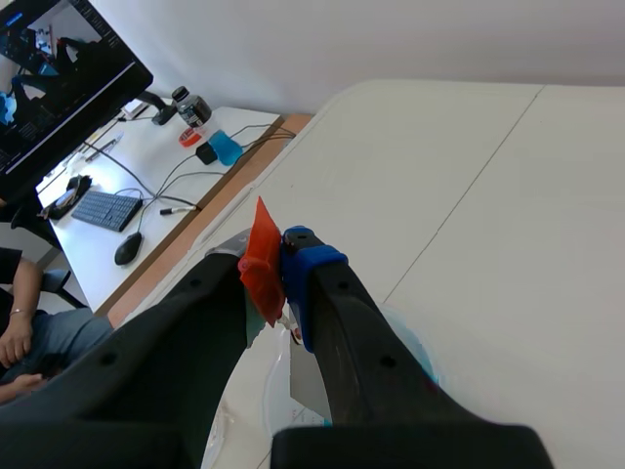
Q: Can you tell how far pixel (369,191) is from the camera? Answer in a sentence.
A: The estimated depth of pixel (369,191) from the camera is 40.8 cm.
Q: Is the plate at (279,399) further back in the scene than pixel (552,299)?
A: yes
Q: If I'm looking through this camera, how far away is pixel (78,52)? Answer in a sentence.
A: The camera sees pixel (78,52) at a depth of 112.6 cm.
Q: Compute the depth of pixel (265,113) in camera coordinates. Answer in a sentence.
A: The depth of pixel (265,113) is 110.9 cm.
